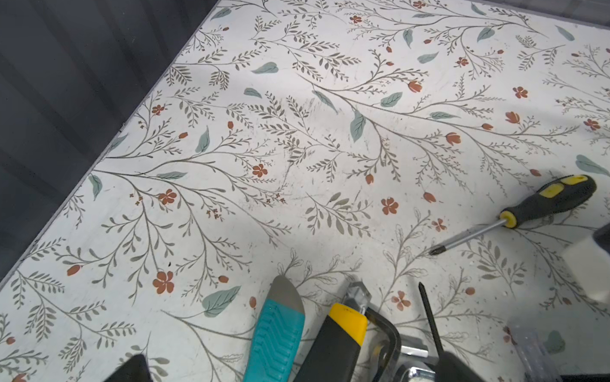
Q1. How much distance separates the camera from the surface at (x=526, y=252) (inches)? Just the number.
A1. 10.2

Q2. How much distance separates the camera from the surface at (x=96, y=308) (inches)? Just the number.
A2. 8.8

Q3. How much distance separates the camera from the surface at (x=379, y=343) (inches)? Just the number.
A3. 8.6

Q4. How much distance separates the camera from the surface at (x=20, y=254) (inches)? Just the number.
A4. 11.3

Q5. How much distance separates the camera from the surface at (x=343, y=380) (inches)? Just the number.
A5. 7.5

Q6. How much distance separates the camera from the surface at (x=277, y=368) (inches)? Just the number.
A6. 7.8

